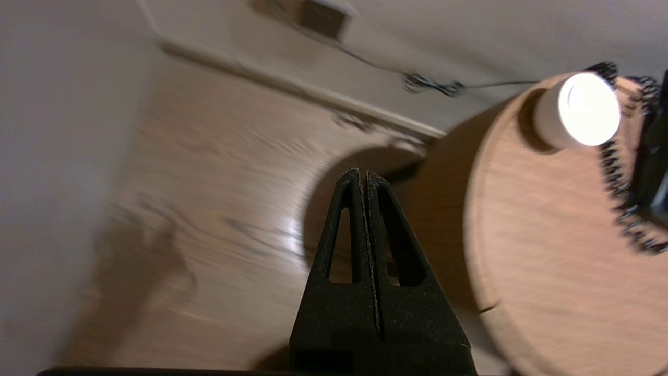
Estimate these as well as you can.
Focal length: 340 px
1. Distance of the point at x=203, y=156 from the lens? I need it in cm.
The depth is 80.7 centimetres.
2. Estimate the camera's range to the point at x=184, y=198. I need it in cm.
79.7 centimetres.
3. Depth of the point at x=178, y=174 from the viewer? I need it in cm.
79.9 centimetres.
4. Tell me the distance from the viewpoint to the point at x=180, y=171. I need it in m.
Approximately 0.800 metres.
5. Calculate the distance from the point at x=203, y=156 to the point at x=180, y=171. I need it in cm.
About 6.3 centimetres, straight-line.
